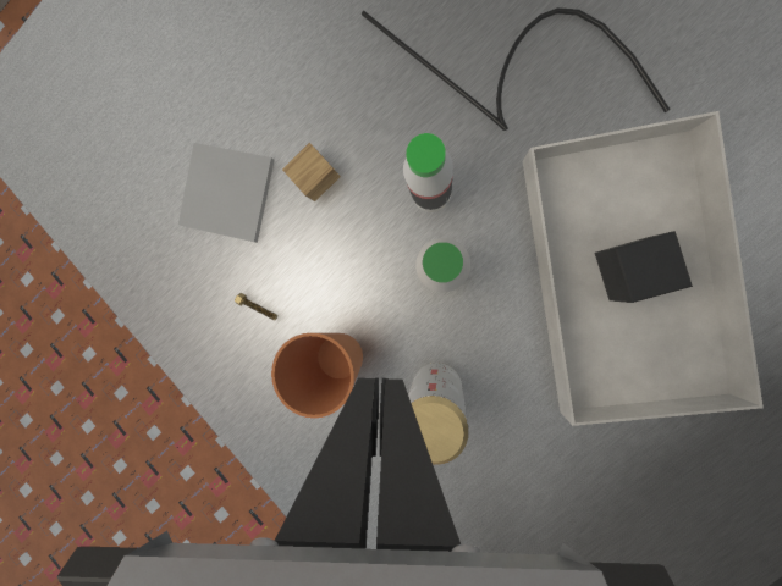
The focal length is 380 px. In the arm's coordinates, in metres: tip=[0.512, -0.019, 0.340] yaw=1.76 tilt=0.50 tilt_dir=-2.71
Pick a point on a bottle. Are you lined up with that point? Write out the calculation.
Bottle: at (428, 172)
Spot straight below the gripper: (426, 316)
Error right in the image ≈ 0.005 m
Error up in the image ≈ 0.121 m
Image right, in the arm's axes = (cos(yaw), sin(yaw)) = (cos(1.76), sin(1.76)) = (-0.188, 0.982)
Image up, in the arm's axes = (-sin(yaw), cos(yaw)) = (-0.982, -0.188)
Move = error right * image right + error up * image up = 0.005 * (-0.188, 0.982) + 0.121 * (-0.982, -0.188) = (-0.120, -0.018) m
New position = tip + move = (0.512, -0.019) + (-0.120, -0.018) = (0.392, -0.037) m
Length of the move = sqrt((-0.120)^2 + (-0.018)^2) = 0.121 m
Lined up (within 0.02 m)? 0.121 >= 0.02, so no
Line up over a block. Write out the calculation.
Block: at (310, 172)
Spot straight below the gripper: (426, 316)
Error right in the image ≈ -0.124 m
Error up in the image ≈ 0.151 m
Image right, in the arm's axes = (cos(yaw), sin(yaw)) = (cos(1.76), sin(1.76)) = (-0.188, 0.982)
Image up, in the arm's axes = (-sin(yaw), cos(yaw)) = (-0.982, -0.188)
Move = error right * image right + error up * image up = -0.124 * (-0.188, 0.982) + 0.151 * (-0.982, -0.188) = (-0.125, -0.150) m
New position = tip + move = (0.512, -0.019) + (-0.125, -0.150) = (0.387, -0.169) m
Length of the move = sqrt((-0.125)^2 + (-0.150)^2) = 0.195 m
Lined up to begin with (within 0.02 m)? 0.195 >= 0.02, so no
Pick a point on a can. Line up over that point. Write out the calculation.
Can: at (440, 412)
Spot straight below the gripper: (426, 316)
Error right in the image ≈ 0.019 m
Error up in the image ≈ -0.060 m
Image right, in the arm's axes = (cos(yaw), sin(yaw)) = (cos(1.76), sin(1.76)) = (-0.188, 0.982)
Image up, in the arm's axes = (-sin(yaw), cos(yaw)) = (-0.982, -0.188)
Move = error right * image right + error up * image up = 0.019 * (-0.188, 0.982) + (-0.060) * (-0.982, -0.188) = (0.055, 0.030) m
New position = tip + move = (0.512, -0.019) + (0.055, 0.030) = (0.567, 0.011) m
Length of the move = sqrt(0.055^2 + 0.030^2) = 0.063 m
Lined up to begin with (within 0.02 m)? 0.063 >= 0.02, so no
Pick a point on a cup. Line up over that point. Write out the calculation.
Cup: at (315, 372)
Spot straight below the gripper: (426, 316)
Error right in the image ≈ -0.118 m
Error up in the image ≈ -0.065 m
Image right, in the arm's axes = (cos(yaw), sin(yaw)) = (cos(1.76), sin(1.76)) = (-0.188, 0.982)
Image up, in the arm's axes = (-sin(yaw), cos(yaw)) = (-0.982, -0.188)
Move = error right * image right + error up * image up = -0.118 * (-0.188, 0.982) + (-0.065) * (-0.982, -0.188) = (0.086, -0.104) m
New position = tip + move = (0.512, -0.019) + (0.086, -0.104) = (0.598, -0.123) m
Length of the move = sqrt(0.086^2 + (-0.104)^2) = 0.135 m
Lined up to begin with (within 0.02 m)? 0.135 >= 0.02, so no
